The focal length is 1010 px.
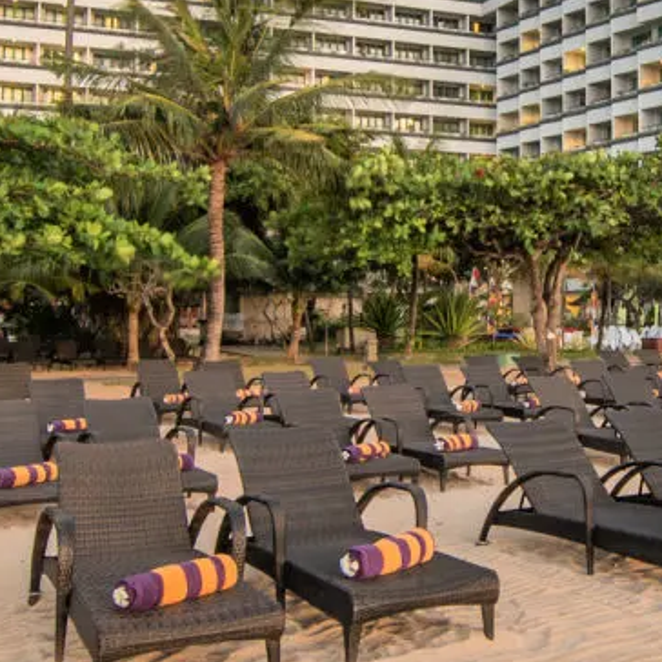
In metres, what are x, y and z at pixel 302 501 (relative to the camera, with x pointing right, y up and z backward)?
(-0.15, -0.92, -5.66)

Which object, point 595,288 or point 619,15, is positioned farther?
point 619,15

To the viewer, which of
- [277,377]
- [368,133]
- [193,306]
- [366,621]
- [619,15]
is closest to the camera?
[366,621]

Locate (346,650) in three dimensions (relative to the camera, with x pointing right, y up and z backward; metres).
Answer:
(0.08, -1.41, -4.62)

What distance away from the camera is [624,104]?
56486 mm

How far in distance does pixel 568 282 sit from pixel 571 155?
109ft

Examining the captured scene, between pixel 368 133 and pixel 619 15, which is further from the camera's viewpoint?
pixel 619 15

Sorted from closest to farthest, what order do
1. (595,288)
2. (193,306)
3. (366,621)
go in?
(366,621) < (193,306) < (595,288)

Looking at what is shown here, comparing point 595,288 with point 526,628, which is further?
point 595,288

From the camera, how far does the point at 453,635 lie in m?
5.01

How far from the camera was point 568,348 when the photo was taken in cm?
2921

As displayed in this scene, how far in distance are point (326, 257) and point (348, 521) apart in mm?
18495

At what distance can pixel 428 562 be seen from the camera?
510cm

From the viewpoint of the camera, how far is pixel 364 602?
180 inches

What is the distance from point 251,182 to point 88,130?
1318cm

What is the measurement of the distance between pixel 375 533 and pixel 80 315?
76.6 feet

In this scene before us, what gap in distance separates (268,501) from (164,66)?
1691 cm

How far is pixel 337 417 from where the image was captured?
10160 mm

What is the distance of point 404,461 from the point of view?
833cm

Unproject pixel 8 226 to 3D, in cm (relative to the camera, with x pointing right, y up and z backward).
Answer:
(-406, 135, -1307)

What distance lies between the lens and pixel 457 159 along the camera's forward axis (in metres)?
20.6

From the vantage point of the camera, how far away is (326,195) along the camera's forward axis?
71.6 feet

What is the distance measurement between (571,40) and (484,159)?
147 ft
